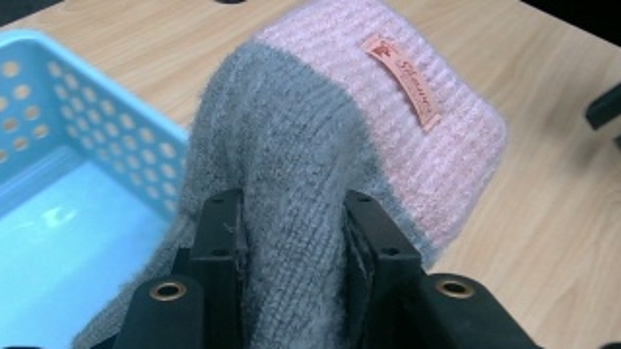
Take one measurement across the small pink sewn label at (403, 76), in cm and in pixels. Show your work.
Physical size ≈ 2.9 cm
Endpoints: (374, 36), (436, 120)
Size in pixels = √((436 − 374)² + (120 − 36)²) = 104 px
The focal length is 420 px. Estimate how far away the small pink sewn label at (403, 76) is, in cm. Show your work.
Distance = focal length × physical size / size in pixels = 420 × 2.9 / 104 = 11.7 cm
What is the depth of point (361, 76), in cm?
10.8
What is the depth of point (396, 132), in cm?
11.1
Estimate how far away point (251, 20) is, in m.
0.414
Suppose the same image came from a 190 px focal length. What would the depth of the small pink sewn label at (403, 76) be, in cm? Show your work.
Distance = focal length × physical size / size in pixels = 190 × 2.9 / 104 = 5.3 cm
